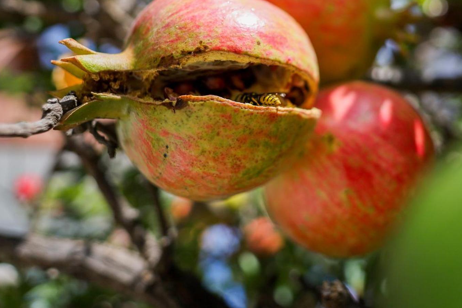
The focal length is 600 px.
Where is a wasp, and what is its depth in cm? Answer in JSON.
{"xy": [261, 99], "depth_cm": 21.5}
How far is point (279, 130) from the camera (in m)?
0.212
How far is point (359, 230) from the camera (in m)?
0.256
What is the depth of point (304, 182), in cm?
26.2
